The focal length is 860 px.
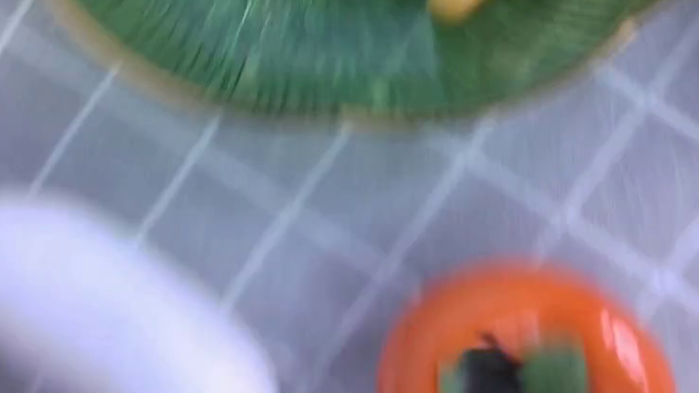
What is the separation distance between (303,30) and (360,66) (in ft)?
0.08

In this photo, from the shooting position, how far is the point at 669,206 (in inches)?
11.25

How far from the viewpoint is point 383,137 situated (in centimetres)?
29.3

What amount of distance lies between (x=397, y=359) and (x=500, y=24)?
0.12 meters

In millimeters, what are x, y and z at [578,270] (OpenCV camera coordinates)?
(77, 25, 288)

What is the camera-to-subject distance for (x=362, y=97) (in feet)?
0.93

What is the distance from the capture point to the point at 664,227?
0.938 ft

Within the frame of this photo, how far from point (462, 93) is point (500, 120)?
0.02 metres

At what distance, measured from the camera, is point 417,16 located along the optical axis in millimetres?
291

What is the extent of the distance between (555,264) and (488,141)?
4.7cm

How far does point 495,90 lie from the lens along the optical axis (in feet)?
0.89

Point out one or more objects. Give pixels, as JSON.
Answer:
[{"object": "persimmon", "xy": [537, 386]}]

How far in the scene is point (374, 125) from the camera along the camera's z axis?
28.7 centimetres

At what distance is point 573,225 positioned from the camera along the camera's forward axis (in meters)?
0.29

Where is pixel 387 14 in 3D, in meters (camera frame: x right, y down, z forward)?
(0.013, -0.062, 0.293)
